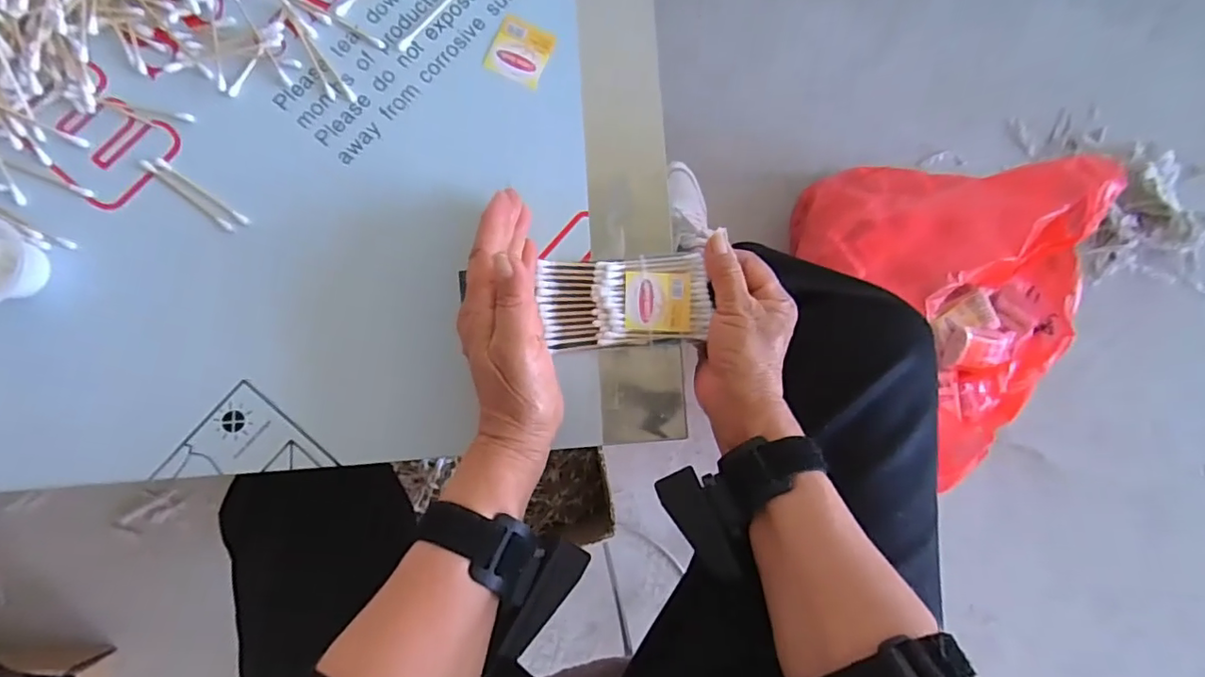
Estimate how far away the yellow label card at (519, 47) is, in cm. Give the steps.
Edge pixels: (534, 24), (508, 78)
Physical size ≈ 4.3 cm
Apparent size = √((534 - 508)² + (78 - 24)²) = 60 px
Focal length ≈ 560 px
Depth = focal length × physical size / apparent size = 560 × 4.3 / 60 = 40.1 cm
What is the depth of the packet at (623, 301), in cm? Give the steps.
Edge pixels: (537, 306), (711, 297)
Physical size ≈ 11.7 cm
Apparent size = √((711 - 537)² + (306 - 297)²) = 174 px
Depth = focal length × physical size / apparent size = 560 × 11.7 / 174 = 37.7 cm
